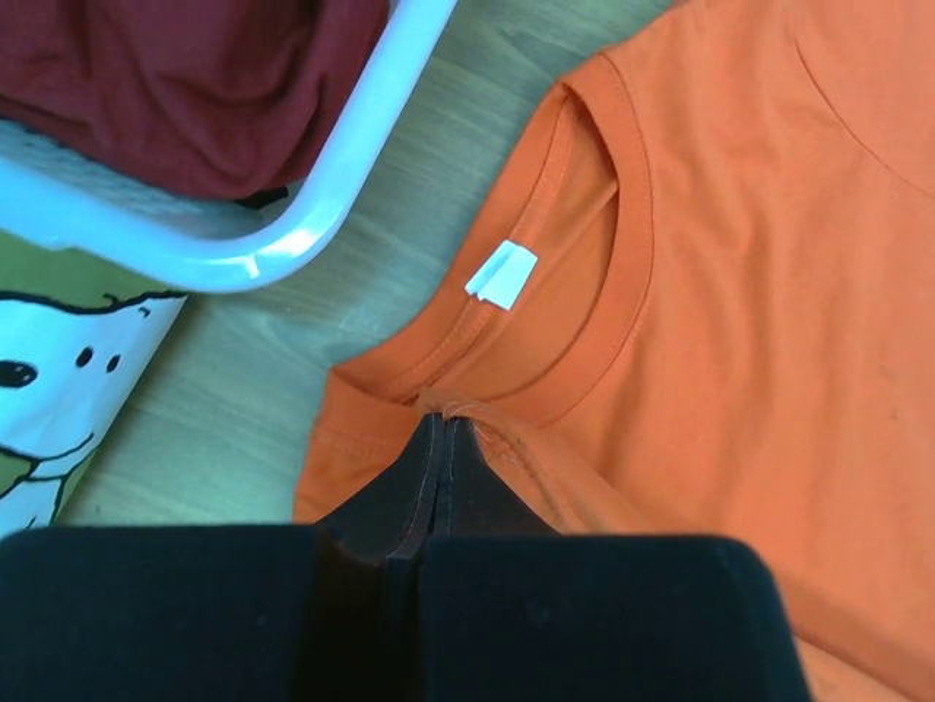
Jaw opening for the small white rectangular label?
A gripper closing on the small white rectangular label needs an opening of about 2.0cm.
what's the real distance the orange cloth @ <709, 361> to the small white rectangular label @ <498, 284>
Straight-line distance, the orange cloth @ <709, 361> to the small white rectangular label @ <498, 284>: 12.1cm.
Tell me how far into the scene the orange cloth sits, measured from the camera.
In camera coordinates, the orange cloth has a depth of 28.4cm.
